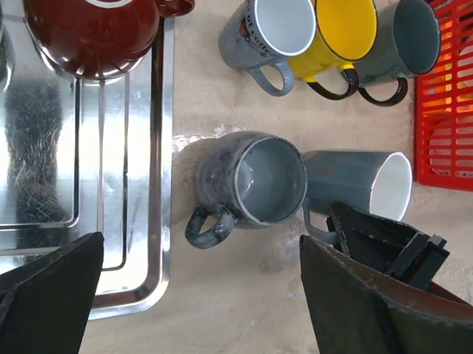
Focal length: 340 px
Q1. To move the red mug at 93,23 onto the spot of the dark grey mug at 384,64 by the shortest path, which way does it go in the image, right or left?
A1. Right

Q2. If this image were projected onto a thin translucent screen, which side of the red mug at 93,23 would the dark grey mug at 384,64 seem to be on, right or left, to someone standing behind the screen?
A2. Left

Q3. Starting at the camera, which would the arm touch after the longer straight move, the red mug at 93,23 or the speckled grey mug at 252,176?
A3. The speckled grey mug

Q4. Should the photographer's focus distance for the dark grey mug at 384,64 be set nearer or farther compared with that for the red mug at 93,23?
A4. Farther

